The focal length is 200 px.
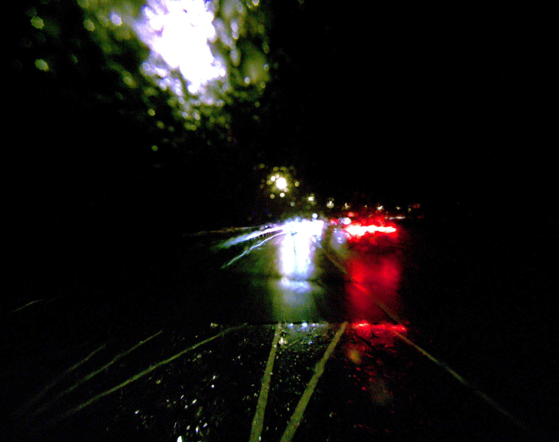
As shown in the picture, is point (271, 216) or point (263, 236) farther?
point (271, 216)

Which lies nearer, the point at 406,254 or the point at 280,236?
the point at 406,254

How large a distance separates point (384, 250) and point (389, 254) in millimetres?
189

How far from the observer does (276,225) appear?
37.9 metres

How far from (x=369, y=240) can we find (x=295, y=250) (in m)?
4.62

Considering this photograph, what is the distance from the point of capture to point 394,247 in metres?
6.80

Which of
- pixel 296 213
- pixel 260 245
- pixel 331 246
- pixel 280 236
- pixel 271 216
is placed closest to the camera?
pixel 331 246

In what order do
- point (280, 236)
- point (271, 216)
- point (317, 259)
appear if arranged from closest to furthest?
point (317, 259) < point (280, 236) < point (271, 216)

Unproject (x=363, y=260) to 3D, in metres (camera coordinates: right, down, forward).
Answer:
(2.94, 1.32, 7.00)

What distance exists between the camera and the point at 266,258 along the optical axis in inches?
350

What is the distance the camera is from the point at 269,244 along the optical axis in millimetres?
13838

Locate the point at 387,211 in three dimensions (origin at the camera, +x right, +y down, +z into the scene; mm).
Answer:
(3702, -414, 6834)

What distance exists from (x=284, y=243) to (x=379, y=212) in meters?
7.93

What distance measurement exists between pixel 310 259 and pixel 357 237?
6.93 ft

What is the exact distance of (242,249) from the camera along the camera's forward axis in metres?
11.4

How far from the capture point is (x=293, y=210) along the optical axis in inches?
919

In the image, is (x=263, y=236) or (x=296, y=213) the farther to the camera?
(x=296, y=213)

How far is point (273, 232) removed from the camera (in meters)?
23.8

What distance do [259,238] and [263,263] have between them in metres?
9.40

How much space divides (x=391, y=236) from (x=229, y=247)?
6.64m

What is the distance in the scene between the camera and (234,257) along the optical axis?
895 cm

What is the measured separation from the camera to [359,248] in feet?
23.4

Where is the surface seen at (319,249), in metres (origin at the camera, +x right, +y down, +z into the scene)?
(2.12, 1.43, 10.83)
